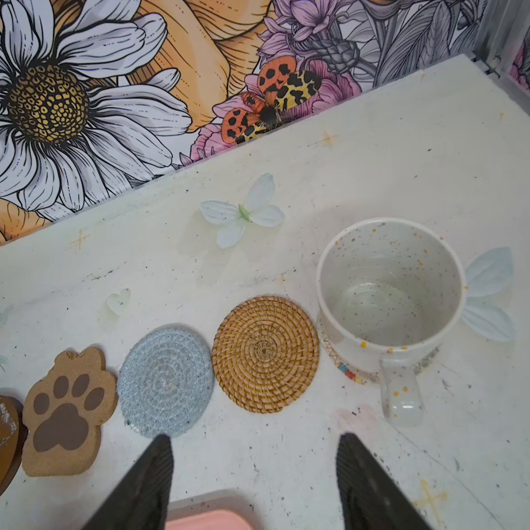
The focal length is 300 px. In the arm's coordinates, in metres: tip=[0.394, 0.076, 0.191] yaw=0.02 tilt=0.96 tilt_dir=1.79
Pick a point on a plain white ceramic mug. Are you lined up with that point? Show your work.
Plain white ceramic mug: at (390, 277)
Spot straight below the gripper: (314, 441)
Error right in the picture ≈ 0.080 m
Error up in the picture ≈ 0.123 m
Picture right, in the arm's axes = (cos(yaw), sin(yaw)) = (cos(0.02), sin(0.02)) = (1.000, 0.020)
Picture up, in the arm's axes = (-sin(yaw), cos(yaw)) = (-0.020, 1.000)
Move = error right * picture right + error up * picture up = 0.080 * (1.000, 0.020) + 0.123 * (-0.020, 1.000) = (0.078, 0.125) m
Goal = tip + move = (0.394, 0.076) + (0.078, 0.125) = (0.472, 0.201) m
Length of the move = sqrt(0.078^2 + 0.125^2) = 0.147 m
Lined up (within 0.02 m)? 0.147 >= 0.02, so no
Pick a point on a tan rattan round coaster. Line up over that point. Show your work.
Tan rattan round coaster: at (266, 337)
Spot straight below the gripper: (314, 441)
Error right in the picture ≈ -0.039 m
Error up in the picture ≈ 0.086 m
Picture right, in the arm's axes = (cos(yaw), sin(yaw)) = (cos(0.02), sin(0.02)) = (1.000, 0.020)
Picture up, in the arm's axes = (-sin(yaw), cos(yaw)) = (-0.020, 1.000)
Move = error right * picture right + error up * picture up = -0.039 * (1.000, 0.020) + 0.086 * (-0.020, 1.000) = (-0.041, 0.085) m
Goal = tip + move = (0.394, 0.076) + (-0.041, 0.085) = (0.353, 0.161) m
Length of the move = sqrt((-0.041)^2 + 0.085^2) = 0.094 m
Lined up before the move (within 0.02 m)? 0.094 >= 0.02, so no
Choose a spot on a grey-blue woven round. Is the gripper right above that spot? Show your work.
Grey-blue woven round: at (166, 378)
Spot straight below the gripper: (314, 441)
Error right in the picture ≈ -0.143 m
Error up in the picture ≈ 0.052 m
Picture right, in the arm's axes = (cos(yaw), sin(yaw)) = (cos(0.02), sin(0.02)) = (1.000, 0.020)
Picture up, in the arm's axes = (-sin(yaw), cos(yaw)) = (-0.020, 1.000)
Move = error right * picture right + error up * picture up = -0.143 * (1.000, 0.020) + 0.052 * (-0.020, 1.000) = (-0.144, 0.049) m
Goal = tip + move = (0.394, 0.076) + (-0.144, 0.049) = (0.250, 0.125) m
Length of the move = sqrt((-0.144)^2 + 0.049^2) = 0.152 m
Lined up (within 0.02 m)? 0.152 >= 0.02, so no
